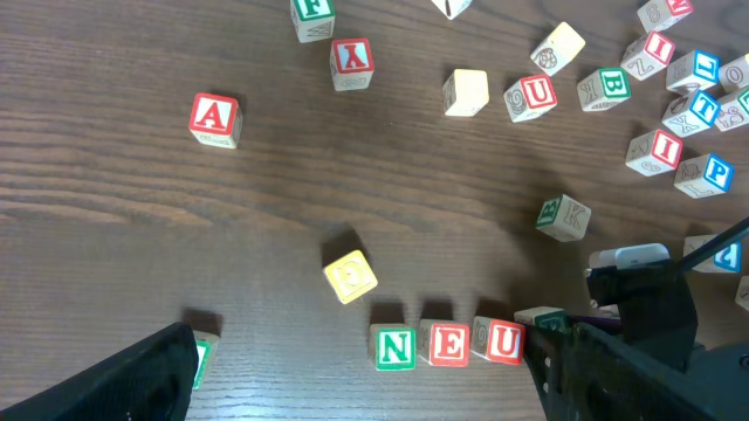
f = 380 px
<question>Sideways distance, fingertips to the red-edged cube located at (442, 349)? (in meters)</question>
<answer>Right: 0.049 m</answer>
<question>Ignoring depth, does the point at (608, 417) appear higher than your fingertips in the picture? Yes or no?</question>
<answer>No</answer>
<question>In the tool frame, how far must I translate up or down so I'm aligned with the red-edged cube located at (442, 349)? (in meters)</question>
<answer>Down: 0.145 m</answer>
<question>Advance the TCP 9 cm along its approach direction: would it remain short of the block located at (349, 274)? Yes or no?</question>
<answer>Yes</answer>
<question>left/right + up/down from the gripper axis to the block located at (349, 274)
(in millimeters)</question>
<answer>Left: 20 mm, down: 92 mm</answer>
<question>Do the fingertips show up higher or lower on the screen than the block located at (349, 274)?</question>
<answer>Lower</answer>
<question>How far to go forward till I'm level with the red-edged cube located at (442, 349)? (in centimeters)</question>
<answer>13.8 cm</answer>
